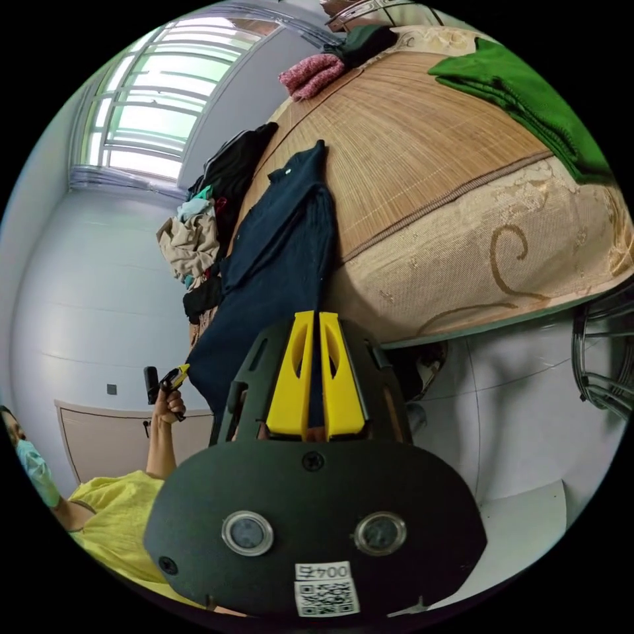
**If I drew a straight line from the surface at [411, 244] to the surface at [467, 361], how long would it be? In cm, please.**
57.6 centimeters.

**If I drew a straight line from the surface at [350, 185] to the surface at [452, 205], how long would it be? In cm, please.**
16.1 centimeters.

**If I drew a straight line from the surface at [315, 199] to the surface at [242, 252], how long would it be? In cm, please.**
30.6 centimeters.

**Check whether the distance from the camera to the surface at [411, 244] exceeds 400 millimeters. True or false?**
False.

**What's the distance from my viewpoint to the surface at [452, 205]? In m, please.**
0.129 meters.

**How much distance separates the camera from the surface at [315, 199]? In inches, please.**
10.6 inches.

